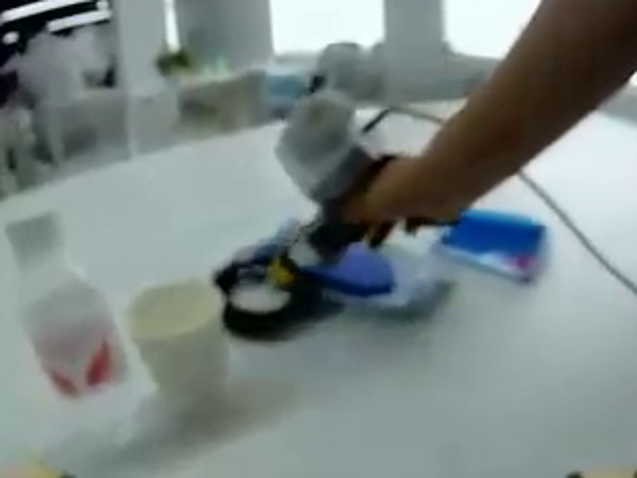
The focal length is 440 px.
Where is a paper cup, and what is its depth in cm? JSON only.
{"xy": [176, 319], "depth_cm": 29.3}
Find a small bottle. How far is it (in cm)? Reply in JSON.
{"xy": [71, 327], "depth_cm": 22.9}
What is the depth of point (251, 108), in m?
3.123
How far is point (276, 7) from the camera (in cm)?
383.0
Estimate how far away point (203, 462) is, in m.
0.278
